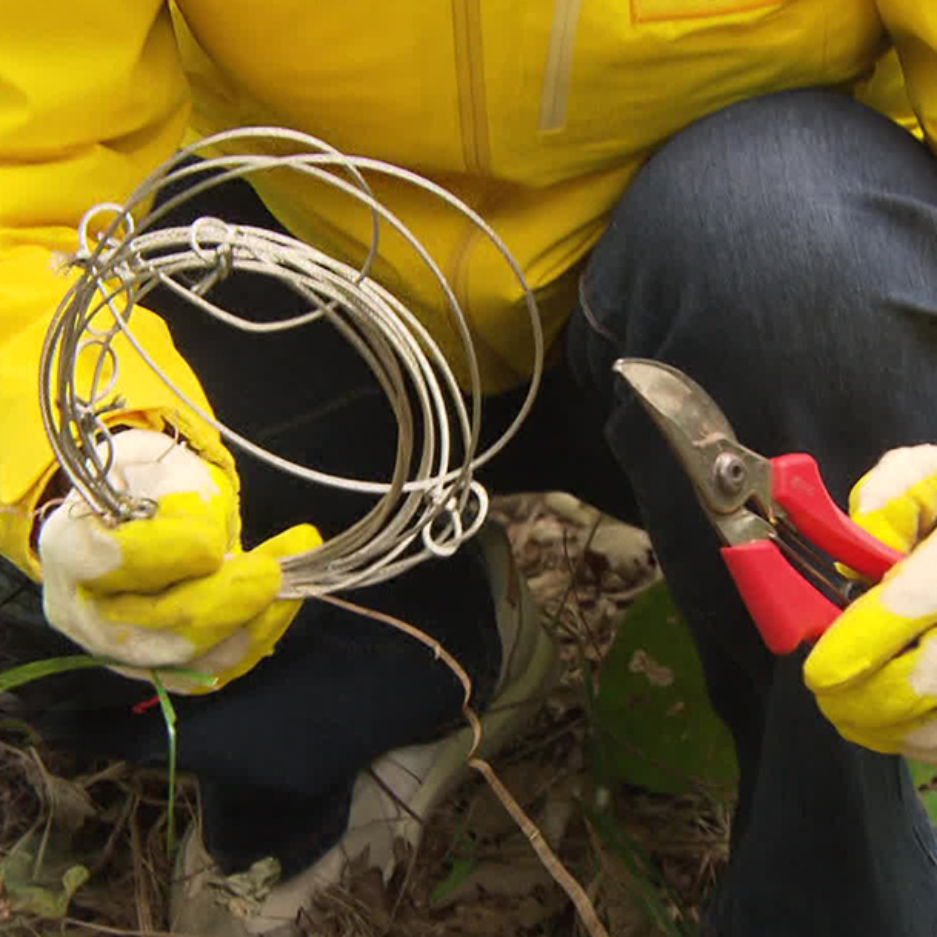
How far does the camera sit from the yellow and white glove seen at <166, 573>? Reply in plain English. 43.6 inches from the camera.
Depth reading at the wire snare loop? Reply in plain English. Close to 44.3 inches.
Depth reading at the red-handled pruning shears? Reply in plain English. Estimated at 43.5 inches.
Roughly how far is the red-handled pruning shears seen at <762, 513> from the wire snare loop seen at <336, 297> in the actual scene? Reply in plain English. Somewhere around 7.3 inches.
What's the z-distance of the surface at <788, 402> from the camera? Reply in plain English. It's 46.8 inches away.
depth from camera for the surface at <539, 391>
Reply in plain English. Around 56.0 inches.
